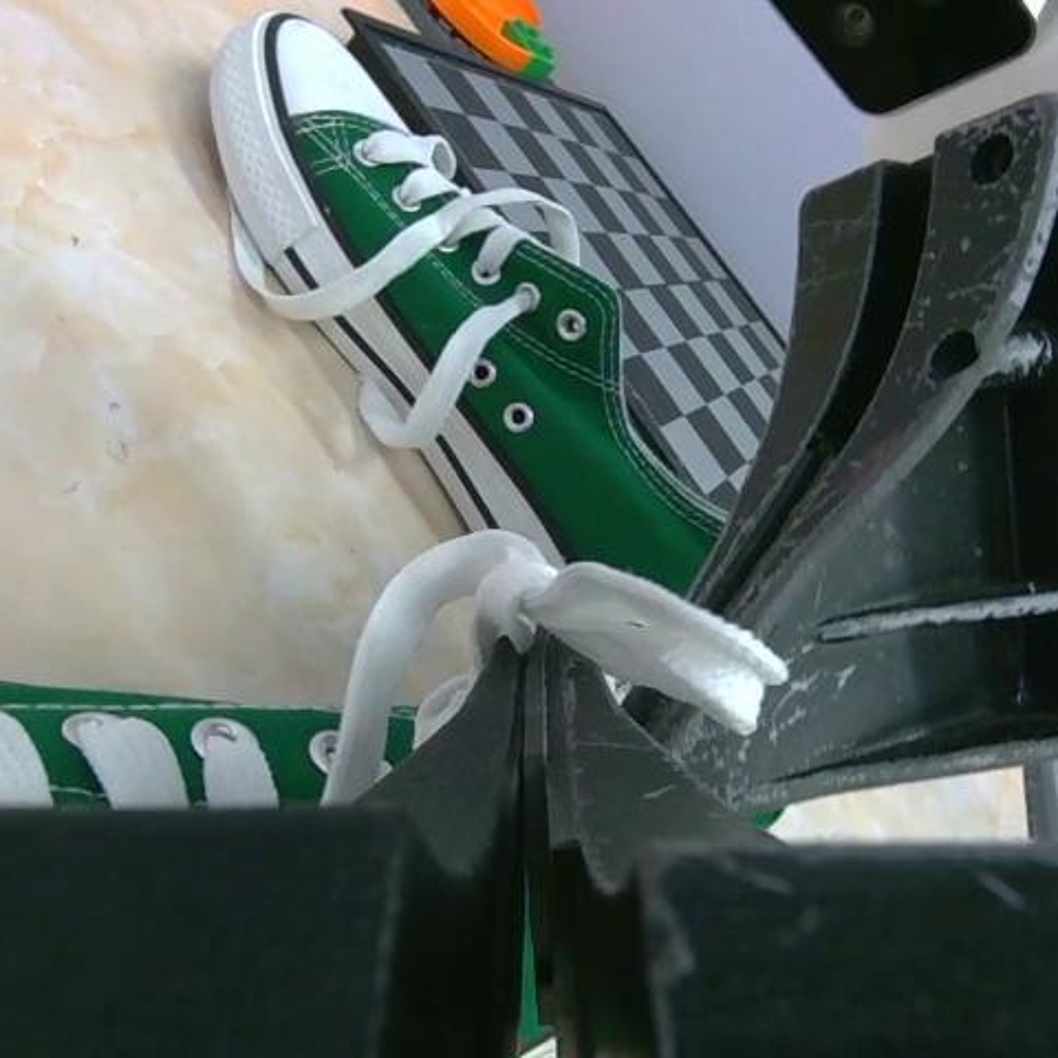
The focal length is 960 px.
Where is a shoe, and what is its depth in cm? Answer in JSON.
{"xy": [466, 314], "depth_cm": 29.4}
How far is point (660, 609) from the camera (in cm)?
12.2
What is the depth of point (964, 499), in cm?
15.2
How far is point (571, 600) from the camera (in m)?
0.126
